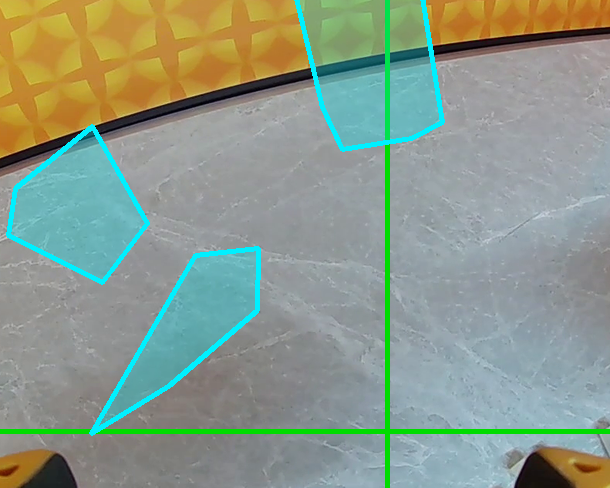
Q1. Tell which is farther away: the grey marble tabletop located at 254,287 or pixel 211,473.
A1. the grey marble tabletop located at 254,287

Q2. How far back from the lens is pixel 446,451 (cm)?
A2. 28.6 centimetres

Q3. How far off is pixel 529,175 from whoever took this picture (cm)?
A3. 42.5 centimetres

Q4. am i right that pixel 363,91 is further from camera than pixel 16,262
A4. yes

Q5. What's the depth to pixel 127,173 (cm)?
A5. 44.5 centimetres

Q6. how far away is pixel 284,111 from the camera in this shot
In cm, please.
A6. 48.9 centimetres

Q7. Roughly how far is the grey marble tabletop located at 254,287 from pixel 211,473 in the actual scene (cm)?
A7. 13.6 centimetres

